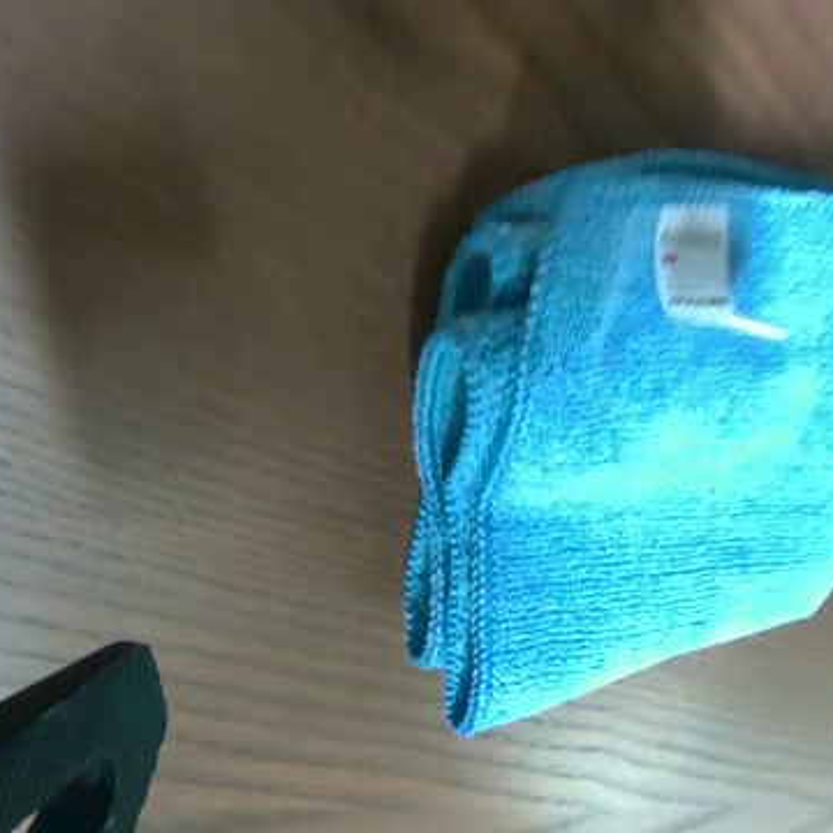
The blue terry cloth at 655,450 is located 0.084 metres from the end effector's fingertips.
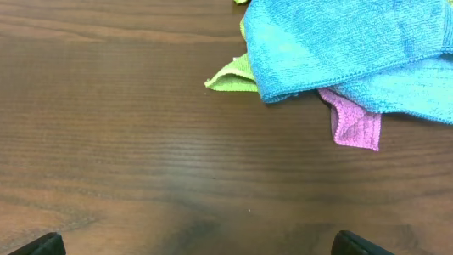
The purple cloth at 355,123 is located 0.190 metres from the end effector's fingertips.
